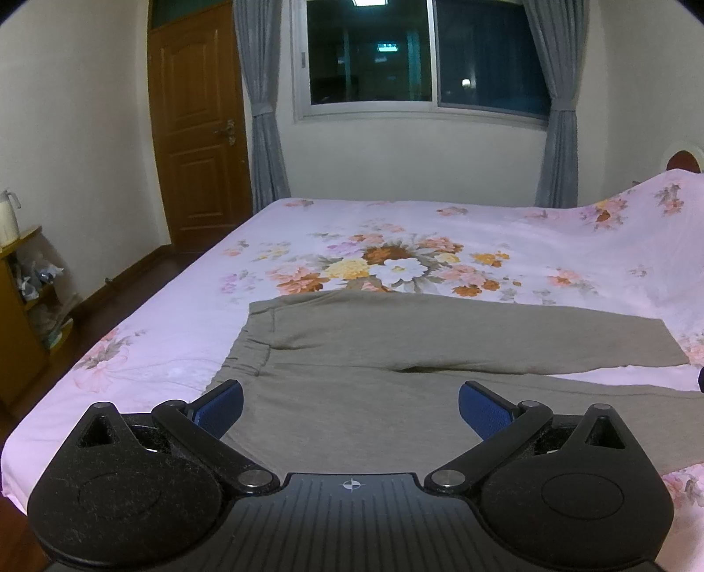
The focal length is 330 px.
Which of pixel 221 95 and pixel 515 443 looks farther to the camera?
pixel 221 95

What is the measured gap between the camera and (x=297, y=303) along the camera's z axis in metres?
0.627

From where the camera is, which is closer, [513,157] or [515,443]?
[515,443]

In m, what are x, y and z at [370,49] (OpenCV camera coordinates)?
(0.122, -1.626, 1.630)

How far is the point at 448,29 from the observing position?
4.801 feet

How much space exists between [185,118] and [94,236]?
42.42 inches

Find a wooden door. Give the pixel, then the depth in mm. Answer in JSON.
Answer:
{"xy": [198, 132], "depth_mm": 1955}

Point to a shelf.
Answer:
(22,308)

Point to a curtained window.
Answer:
[423, 57]

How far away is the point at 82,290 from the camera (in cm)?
168.1

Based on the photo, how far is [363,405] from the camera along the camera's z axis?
0.405 metres

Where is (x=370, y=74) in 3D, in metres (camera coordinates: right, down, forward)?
(0.119, -1.467, 1.724)

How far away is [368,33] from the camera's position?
5.148 feet

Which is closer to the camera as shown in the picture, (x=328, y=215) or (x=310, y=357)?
(x=310, y=357)

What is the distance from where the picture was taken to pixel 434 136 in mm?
1809

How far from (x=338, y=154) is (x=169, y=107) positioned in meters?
1.400

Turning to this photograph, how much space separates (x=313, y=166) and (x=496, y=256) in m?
1.566

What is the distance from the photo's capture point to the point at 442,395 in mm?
410

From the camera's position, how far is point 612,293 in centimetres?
60.9

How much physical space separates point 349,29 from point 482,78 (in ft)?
2.979
